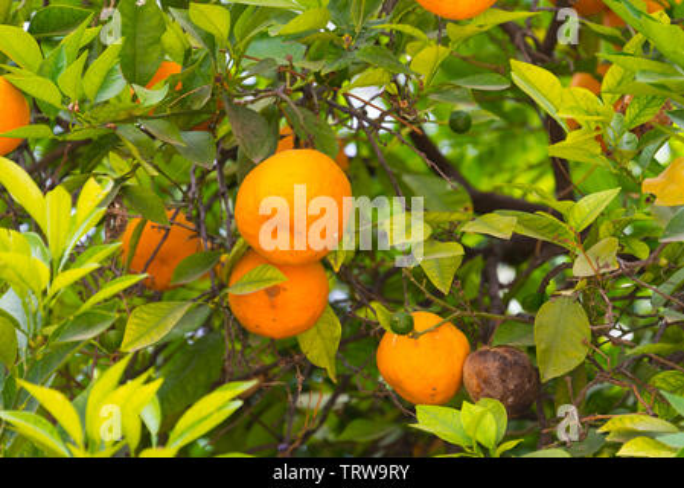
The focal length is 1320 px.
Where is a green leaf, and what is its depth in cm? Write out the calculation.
Position in the image: (101, 397)
Endpoints: (87, 435), (130, 354)
Span in the image = √((130 - 87)² + (435 - 354)²) = 92 px
True span ≈ 4.8 cm
Depth = focal length · true span / span in the image = 1320 · 4.8 / 92 = 68.9 cm
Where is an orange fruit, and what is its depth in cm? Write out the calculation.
Position in the image: (293, 206)
Endpoints: (258, 252), (331, 159)
Span in the image = √((331 - 258)² + (252 - 159)²) = 118 px
True span ≈ 7.6 cm
Depth = focal length · true span / span in the image = 1320 · 7.6 / 118 = 85.0 cm
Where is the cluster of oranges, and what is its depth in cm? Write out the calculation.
Position in the image: (291, 240)
Endpoints: (273, 337), (300, 150)
Span in the image = √((300 - 273)² + (337 - 150)²) = 189 px
True span ≈ 12.4 cm
Depth = focal length · true span / span in the image = 1320 · 12.4 / 189 = 86.6 cm
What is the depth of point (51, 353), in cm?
76.1
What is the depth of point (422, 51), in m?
0.884
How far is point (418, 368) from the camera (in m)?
0.923
